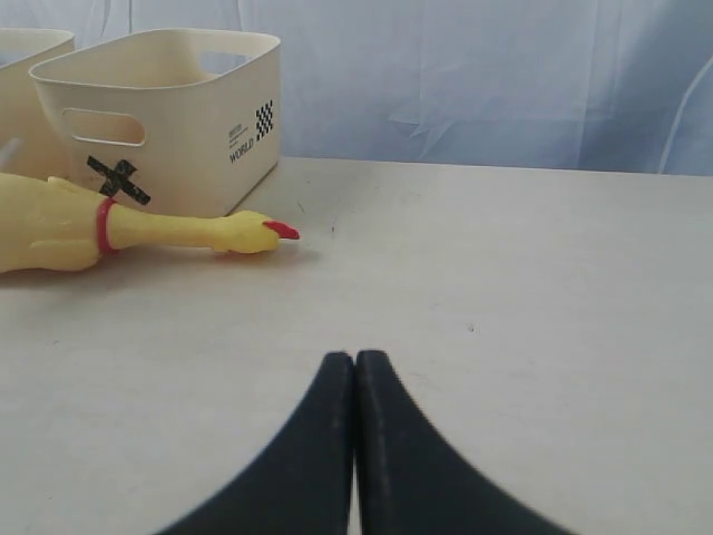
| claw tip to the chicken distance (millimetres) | 410 |
